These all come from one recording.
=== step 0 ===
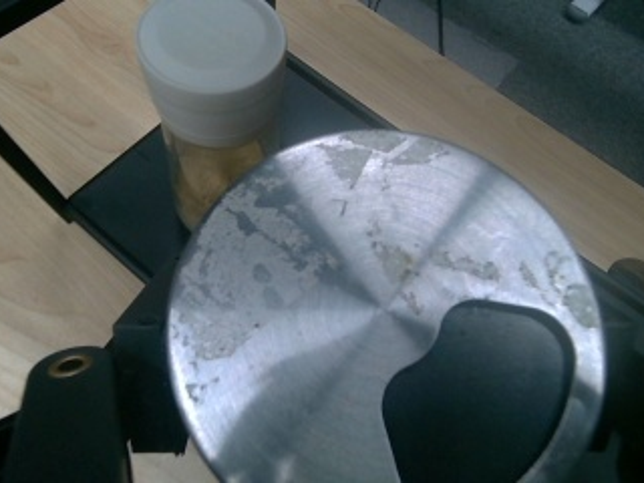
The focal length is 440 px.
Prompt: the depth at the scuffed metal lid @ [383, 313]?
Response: 69 millimetres

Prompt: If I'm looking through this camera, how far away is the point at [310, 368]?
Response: 66 millimetres

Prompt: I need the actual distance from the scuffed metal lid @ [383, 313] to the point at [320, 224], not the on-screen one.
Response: 18 millimetres

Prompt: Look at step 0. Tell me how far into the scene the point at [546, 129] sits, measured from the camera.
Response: 402 millimetres

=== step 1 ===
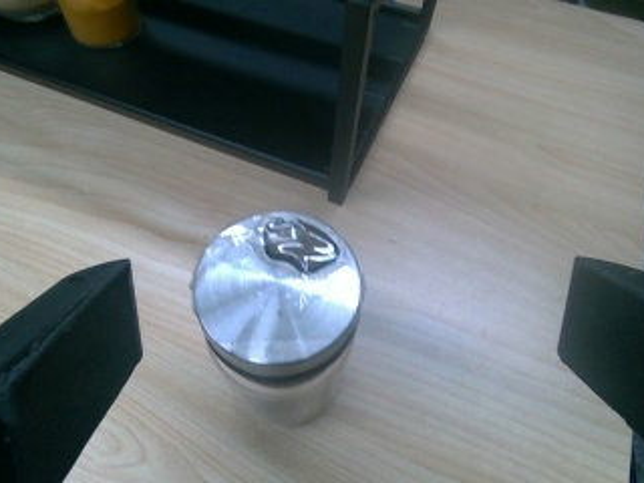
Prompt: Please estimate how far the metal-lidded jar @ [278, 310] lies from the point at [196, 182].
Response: 194 millimetres

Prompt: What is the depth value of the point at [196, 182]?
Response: 316 millimetres

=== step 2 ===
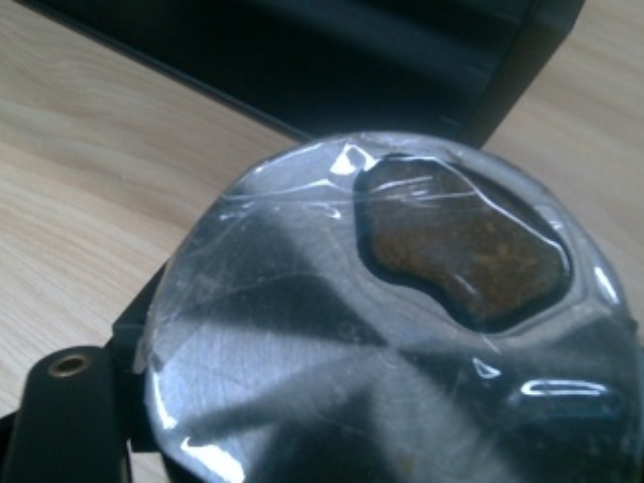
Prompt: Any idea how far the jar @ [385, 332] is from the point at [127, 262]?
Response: 235 millimetres

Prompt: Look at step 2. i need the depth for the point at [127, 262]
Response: 264 millimetres

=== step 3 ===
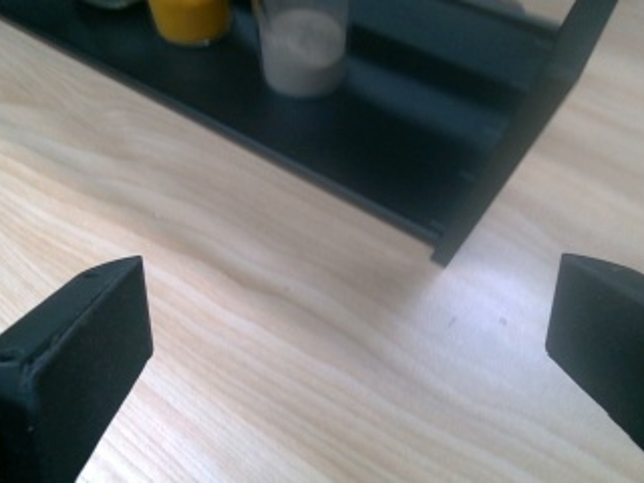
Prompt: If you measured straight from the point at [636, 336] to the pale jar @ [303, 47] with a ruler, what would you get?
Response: 260 millimetres

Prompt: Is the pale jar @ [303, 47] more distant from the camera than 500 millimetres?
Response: No

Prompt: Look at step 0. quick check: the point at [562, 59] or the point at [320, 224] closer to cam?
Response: The point at [320, 224]

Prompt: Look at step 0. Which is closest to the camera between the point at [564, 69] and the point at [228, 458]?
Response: The point at [228, 458]

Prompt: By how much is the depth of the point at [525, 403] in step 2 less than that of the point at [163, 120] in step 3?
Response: 251 millimetres

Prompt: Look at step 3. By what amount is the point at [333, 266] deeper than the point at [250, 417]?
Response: 37 millimetres

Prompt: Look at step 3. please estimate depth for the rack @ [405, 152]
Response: 298 millimetres

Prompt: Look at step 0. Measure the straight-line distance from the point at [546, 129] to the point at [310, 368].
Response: 411 millimetres

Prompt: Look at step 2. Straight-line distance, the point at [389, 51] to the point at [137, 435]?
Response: 304 millimetres

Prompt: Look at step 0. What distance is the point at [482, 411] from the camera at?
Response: 67 millimetres

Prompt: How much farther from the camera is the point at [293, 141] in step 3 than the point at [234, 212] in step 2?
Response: 217 millimetres

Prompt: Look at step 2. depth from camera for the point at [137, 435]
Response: 66 millimetres

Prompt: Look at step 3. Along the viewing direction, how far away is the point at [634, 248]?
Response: 274 millimetres

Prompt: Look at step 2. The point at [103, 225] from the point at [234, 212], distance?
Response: 224 millimetres

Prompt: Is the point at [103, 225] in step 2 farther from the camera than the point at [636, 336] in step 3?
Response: Yes

